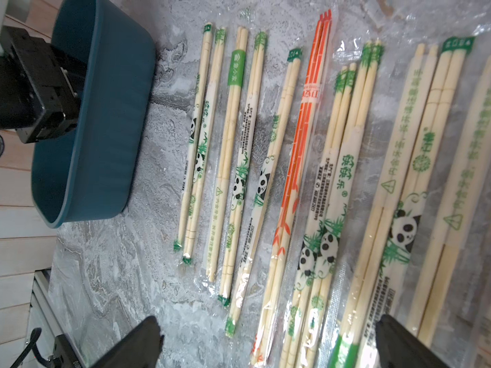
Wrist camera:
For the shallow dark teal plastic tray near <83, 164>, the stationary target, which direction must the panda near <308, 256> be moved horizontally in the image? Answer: left
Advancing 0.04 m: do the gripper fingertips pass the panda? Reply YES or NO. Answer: NO
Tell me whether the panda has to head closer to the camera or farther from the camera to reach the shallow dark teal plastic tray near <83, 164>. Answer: farther
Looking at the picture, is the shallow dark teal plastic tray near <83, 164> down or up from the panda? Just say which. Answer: up
